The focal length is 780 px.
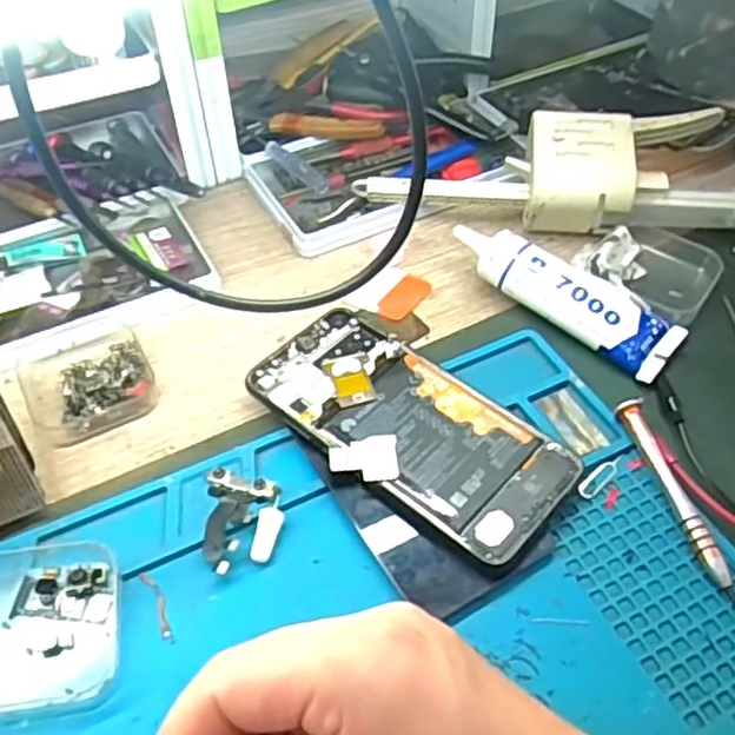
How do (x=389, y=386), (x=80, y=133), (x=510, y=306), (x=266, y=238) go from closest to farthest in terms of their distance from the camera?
(x=389, y=386) < (x=510, y=306) < (x=266, y=238) < (x=80, y=133)

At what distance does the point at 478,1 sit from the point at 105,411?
14.69 inches

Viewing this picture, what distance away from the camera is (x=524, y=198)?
473 mm

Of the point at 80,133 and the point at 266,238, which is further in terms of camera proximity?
the point at 80,133

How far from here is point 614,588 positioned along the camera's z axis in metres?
0.330

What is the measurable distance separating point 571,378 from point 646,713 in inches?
6.49

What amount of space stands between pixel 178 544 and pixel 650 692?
0.203 meters

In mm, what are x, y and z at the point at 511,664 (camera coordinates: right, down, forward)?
(58, 119, 310)

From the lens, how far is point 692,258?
0.468 metres

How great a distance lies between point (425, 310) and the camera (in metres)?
0.449

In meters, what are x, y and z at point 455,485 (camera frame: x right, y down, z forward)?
(0.039, 0.053, 0.349)

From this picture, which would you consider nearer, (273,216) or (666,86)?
(273,216)

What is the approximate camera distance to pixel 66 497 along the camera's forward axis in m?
0.368

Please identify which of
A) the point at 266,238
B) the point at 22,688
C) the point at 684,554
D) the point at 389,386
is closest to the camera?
the point at 22,688

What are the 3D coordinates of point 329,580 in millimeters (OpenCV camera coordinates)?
(-16, 91, 333)

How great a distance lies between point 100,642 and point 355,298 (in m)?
0.227

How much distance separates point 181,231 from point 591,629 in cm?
33.3

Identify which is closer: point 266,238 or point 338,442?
point 338,442

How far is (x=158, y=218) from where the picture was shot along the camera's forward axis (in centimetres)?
50.8

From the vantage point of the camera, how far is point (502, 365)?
16.13 inches

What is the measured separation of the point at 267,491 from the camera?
0.353 meters

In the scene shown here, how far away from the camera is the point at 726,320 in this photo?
430mm

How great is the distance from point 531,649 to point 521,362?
15.3 centimetres
